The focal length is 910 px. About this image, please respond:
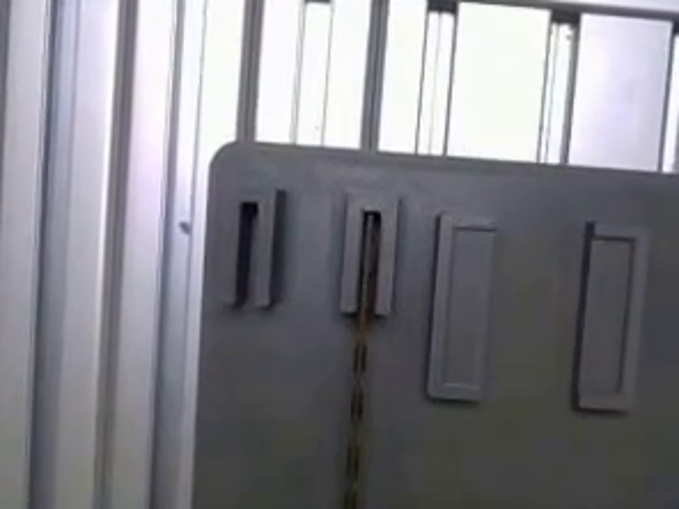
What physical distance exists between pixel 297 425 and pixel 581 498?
9.5 centimetres

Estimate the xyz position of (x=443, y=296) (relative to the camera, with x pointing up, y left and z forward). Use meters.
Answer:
(-0.013, -0.032, 0.279)

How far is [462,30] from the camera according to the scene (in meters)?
0.29

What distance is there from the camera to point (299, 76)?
0.964ft

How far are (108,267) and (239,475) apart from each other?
0.08 metres

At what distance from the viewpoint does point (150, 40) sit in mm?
295

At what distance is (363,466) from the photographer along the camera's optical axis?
0.29 meters

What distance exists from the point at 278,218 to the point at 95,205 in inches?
2.38

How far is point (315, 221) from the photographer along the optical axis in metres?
0.28

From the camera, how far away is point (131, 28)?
29.5cm

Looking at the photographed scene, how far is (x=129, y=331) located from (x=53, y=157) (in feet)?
0.20

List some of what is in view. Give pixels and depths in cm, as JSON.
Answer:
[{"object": "grey fixture plate", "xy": [664, 450], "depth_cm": 28.4}]

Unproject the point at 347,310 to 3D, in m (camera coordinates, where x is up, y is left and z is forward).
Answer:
(-0.017, -0.003, 0.278)

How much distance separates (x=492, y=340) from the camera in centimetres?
28.4

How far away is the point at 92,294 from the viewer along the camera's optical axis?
29.7cm
